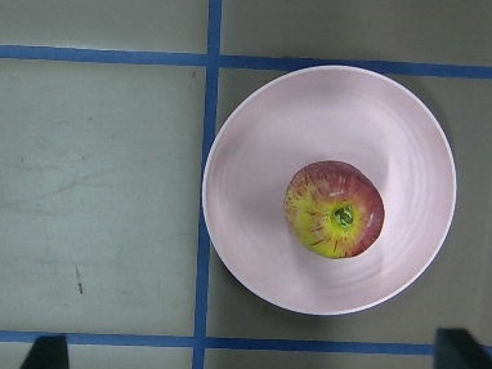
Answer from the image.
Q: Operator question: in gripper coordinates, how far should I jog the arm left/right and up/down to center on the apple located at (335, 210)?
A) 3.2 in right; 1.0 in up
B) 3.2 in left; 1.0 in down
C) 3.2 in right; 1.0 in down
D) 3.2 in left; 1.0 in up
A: C
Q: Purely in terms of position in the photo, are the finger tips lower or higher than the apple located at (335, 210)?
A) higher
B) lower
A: B
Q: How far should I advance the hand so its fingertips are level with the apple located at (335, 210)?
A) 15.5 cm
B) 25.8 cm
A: B
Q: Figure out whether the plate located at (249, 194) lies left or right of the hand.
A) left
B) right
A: B
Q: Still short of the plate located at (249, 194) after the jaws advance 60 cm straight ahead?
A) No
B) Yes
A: A
